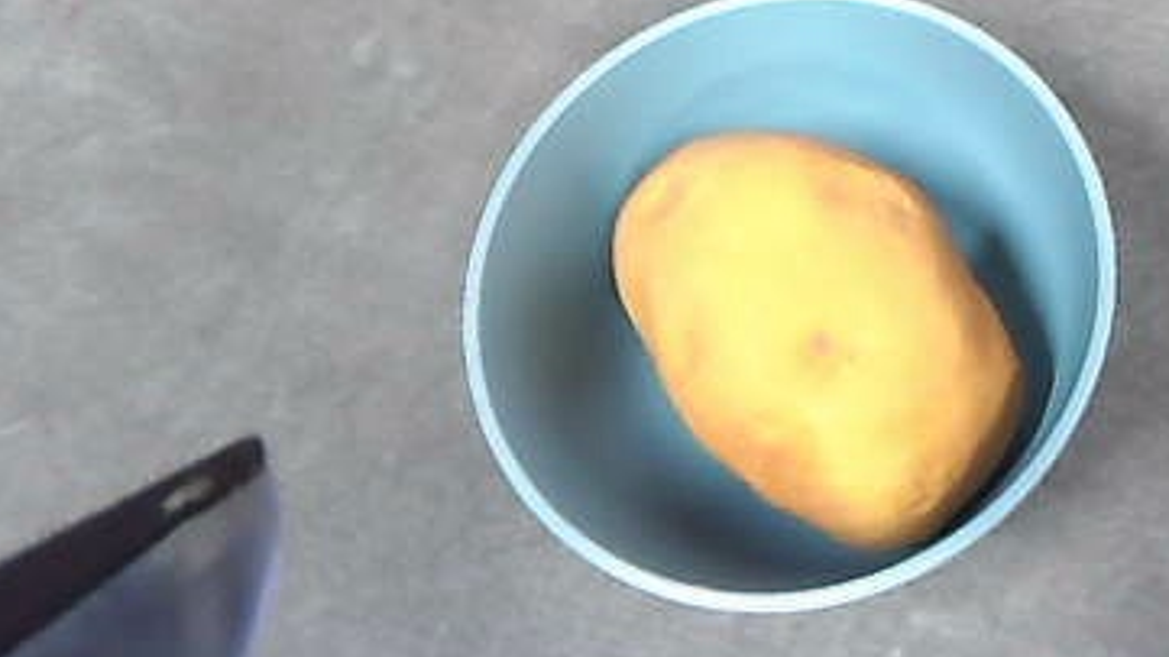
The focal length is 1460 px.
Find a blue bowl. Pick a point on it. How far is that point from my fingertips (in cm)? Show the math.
Where the fingertips would meet: pixel (769, 477), depth ≈ 13.4 cm
Blue bowl: pixel (879, 72), depth ≈ 30.5 cm
Ahead = object depth − fingertip depth = 30.5 − 13.4 = 17.1 cm
Right of the fingertips ≈ 2.3 cm
Down from the fingertips ≈ -5.2 cm
Straight-line distance = √(ahead² + right² + down²) = √(17.1² + 2.3² + (-5.2)²) = 18.0 cm
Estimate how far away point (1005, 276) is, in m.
0.303
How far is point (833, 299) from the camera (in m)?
0.262
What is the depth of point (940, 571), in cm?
29.3
